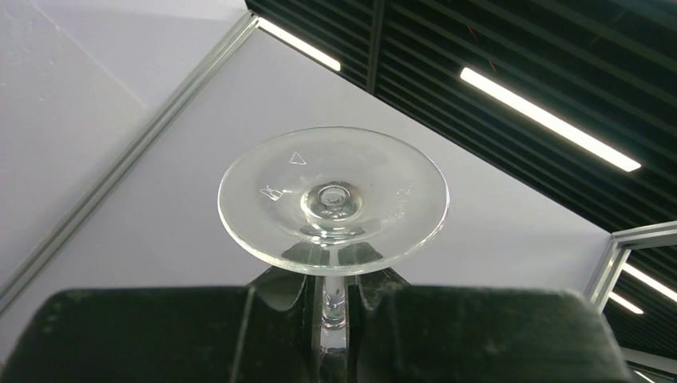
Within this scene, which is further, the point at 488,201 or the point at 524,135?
the point at 524,135

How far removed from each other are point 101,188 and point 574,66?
2.04 metres

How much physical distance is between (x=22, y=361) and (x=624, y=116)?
7.679 ft

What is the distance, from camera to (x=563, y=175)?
7.952 feet

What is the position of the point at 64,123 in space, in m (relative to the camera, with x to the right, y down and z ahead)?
(-0.508, -0.128, 0.631)

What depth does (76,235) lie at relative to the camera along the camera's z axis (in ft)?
2.51

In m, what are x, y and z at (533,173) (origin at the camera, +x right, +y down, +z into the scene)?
(1.478, -0.142, 2.594)

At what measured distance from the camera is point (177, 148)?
814 millimetres

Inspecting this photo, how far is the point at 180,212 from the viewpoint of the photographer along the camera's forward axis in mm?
777

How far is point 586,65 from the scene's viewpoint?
1.66 metres

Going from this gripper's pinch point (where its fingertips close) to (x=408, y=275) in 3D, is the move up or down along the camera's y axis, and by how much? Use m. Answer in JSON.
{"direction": "down", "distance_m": 0.158}

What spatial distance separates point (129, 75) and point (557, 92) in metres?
2.02

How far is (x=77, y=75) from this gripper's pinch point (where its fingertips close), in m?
0.68

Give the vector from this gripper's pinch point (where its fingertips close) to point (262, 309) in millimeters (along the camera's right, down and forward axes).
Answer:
(-6, -5, -110)

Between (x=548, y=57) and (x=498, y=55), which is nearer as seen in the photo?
(x=548, y=57)

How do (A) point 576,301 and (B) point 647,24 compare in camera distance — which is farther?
(B) point 647,24

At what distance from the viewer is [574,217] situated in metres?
0.76

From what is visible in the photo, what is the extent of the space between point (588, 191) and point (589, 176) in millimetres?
181

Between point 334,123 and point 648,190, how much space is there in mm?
2306

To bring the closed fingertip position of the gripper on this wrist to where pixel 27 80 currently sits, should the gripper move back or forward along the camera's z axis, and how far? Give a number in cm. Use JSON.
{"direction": "forward", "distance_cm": 39.2}

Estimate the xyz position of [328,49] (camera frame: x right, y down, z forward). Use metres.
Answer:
(-0.081, -1.156, 2.788)

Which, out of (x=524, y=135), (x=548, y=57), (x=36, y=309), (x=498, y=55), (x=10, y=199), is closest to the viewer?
(x=10, y=199)

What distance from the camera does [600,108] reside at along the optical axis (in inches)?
71.44

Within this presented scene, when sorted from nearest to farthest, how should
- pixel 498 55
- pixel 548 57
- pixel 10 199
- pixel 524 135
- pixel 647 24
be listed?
pixel 10 199
pixel 647 24
pixel 548 57
pixel 498 55
pixel 524 135

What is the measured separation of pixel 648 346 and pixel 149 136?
4.41 m

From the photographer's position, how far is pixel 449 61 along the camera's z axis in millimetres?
2159

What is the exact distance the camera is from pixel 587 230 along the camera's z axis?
0.75 meters
